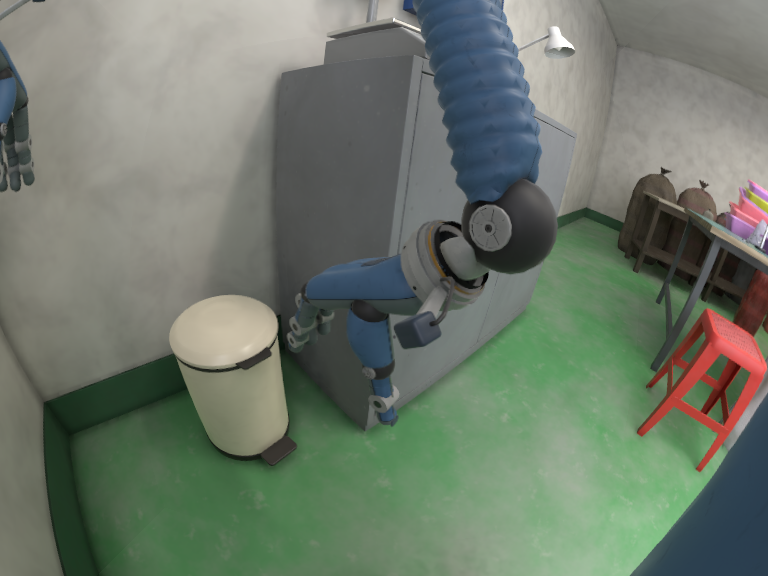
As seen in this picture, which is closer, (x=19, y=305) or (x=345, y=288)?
(x=345, y=288)

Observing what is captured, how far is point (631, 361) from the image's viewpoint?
48.59 inches

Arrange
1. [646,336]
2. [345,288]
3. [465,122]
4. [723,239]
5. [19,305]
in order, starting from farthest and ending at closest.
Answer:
[646,336], [723,239], [19,305], [345,288], [465,122]

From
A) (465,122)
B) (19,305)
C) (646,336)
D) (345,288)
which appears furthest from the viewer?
(646,336)

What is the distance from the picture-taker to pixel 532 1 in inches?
48.22

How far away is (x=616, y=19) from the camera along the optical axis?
2109 mm

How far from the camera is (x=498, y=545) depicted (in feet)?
1.878

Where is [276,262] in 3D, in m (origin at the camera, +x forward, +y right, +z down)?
(0.963, -0.331, -0.079)

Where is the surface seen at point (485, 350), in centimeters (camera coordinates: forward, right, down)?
(124.5, 40.7, 25.1)

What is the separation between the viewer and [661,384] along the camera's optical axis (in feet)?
3.568

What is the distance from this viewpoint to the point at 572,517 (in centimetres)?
61.9

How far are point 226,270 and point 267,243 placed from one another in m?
0.146

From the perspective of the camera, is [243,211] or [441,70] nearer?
[441,70]

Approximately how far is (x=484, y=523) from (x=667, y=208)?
2863 millimetres

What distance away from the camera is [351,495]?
683 mm

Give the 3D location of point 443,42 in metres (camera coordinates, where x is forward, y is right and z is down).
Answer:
(0.209, 0.049, -0.200)

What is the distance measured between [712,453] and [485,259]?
131.6 centimetres

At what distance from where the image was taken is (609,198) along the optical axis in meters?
3.736

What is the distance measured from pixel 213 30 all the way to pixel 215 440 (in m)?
1.002

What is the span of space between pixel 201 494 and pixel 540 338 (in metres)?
1.412

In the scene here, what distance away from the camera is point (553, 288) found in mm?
1823

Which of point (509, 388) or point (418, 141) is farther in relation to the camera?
point (509, 388)

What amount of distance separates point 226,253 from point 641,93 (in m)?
5.093
